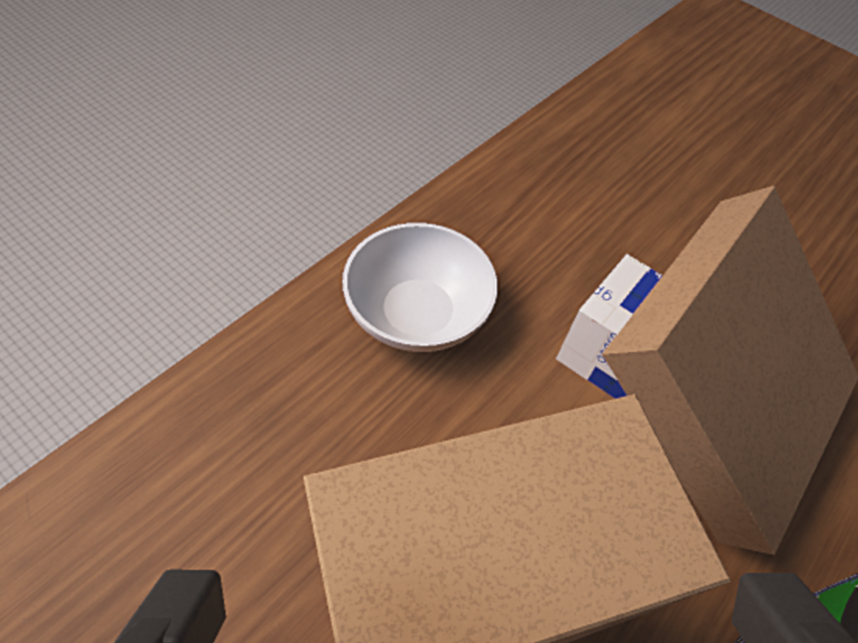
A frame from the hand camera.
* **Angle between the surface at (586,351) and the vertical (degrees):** 0
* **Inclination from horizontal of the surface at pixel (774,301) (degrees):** 38
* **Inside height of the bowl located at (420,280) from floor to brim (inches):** 1.0
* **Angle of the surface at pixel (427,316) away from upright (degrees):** 90
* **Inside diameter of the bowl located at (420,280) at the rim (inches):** 3.2
